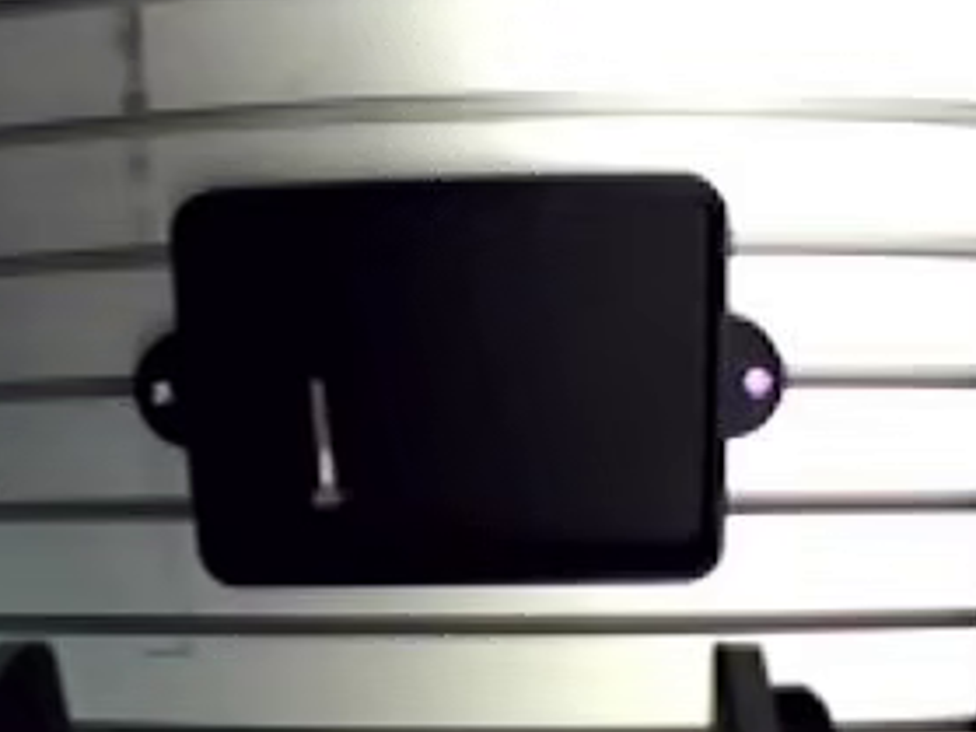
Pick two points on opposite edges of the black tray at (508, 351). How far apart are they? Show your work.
Real span ≈ 15.0 cm
Opposite edges: (454, 180), (458, 583)
Span in pixels = √((458 - 454)² + (583 - 180)²) = 403 px
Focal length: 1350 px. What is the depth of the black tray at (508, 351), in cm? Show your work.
Distance = focal length × real span / span in pixels = 1350 × 15.0 / 403 = 50.2 cm
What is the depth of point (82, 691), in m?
0.534
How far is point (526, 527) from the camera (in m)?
0.508
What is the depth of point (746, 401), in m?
0.489
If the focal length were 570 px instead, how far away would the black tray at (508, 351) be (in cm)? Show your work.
Distance = focal length × real span / span in pixels = 570 × 15.0 / 403 = 21.2 cm
